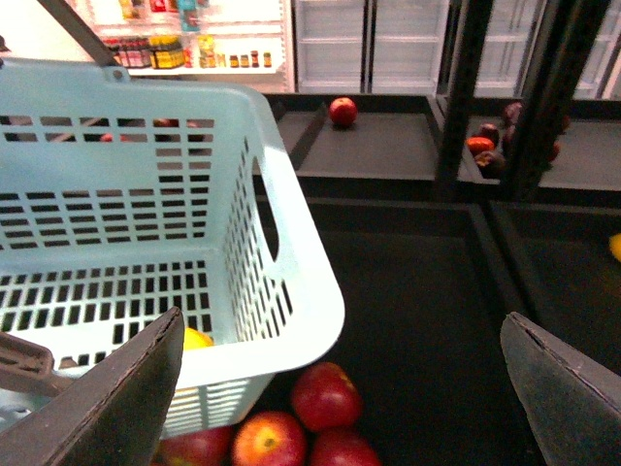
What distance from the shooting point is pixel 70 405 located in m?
0.065

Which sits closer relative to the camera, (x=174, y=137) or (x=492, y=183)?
(x=174, y=137)

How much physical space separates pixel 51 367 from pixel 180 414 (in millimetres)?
141

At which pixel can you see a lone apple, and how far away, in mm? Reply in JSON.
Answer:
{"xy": [342, 111], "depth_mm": 1267}

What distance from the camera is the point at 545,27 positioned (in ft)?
2.117

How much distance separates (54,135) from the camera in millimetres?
356

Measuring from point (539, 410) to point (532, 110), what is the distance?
775 millimetres

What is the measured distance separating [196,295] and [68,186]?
0.167 metres

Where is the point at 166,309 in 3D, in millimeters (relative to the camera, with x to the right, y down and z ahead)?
(-154, 76, 410)

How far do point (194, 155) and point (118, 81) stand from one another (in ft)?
0.307

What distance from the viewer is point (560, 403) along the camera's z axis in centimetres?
7.9

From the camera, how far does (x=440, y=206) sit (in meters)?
0.797

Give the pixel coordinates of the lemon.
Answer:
[198,338]

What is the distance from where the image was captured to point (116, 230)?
42.9cm

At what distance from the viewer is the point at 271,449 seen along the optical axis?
371mm

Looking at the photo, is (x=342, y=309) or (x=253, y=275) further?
(x=253, y=275)

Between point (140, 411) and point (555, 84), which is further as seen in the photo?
point (555, 84)

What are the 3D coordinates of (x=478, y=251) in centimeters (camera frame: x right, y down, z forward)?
(31.5, 2.7, 72.0)

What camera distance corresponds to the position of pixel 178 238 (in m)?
0.453
